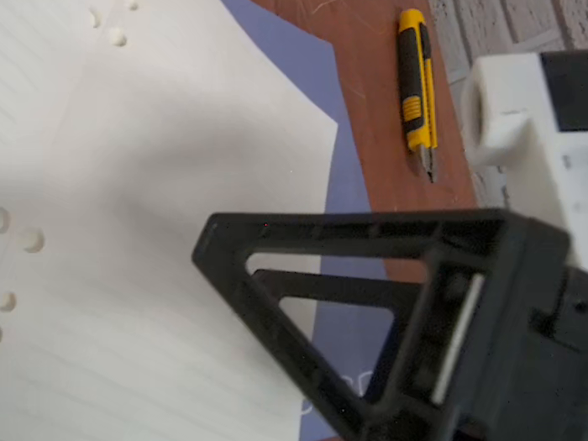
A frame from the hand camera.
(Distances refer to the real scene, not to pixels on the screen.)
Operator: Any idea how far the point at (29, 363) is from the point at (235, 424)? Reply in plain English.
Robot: In the real scene, the point at (29, 363) and the point at (235, 424) are separated by 3.5 inches, point to point.
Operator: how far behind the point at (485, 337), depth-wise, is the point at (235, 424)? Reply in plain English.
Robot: The additional distance from the camera to the point at (235, 424), beyond the point at (485, 337), is 3.6 inches.
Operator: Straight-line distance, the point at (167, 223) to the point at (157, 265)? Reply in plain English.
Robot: The 3D distance between the point at (167, 223) and the point at (157, 265) comes to 0.7 inches.
